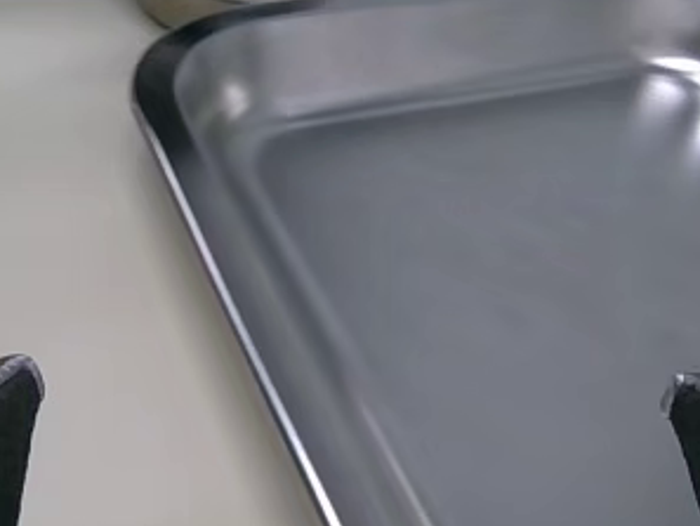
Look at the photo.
Q1. For pixel x=196, y=402 and pixel x=20, y=201, which is farther from the camera?
A1. pixel x=20, y=201

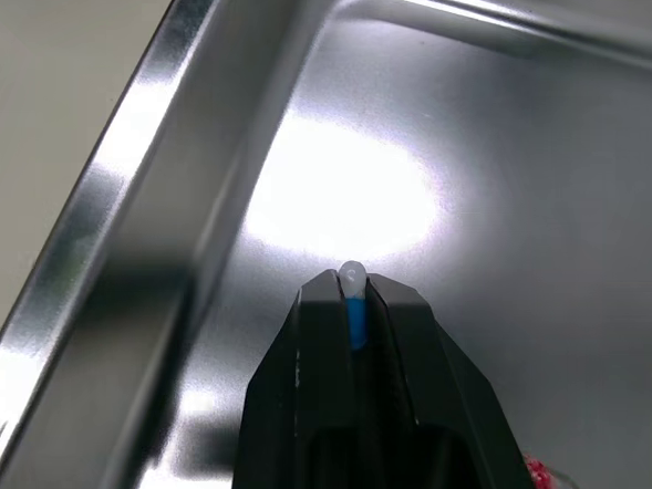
Q2. For pixel x=458, y=366 and pixel x=440, y=42, which is farther from the camera?
A2. pixel x=440, y=42

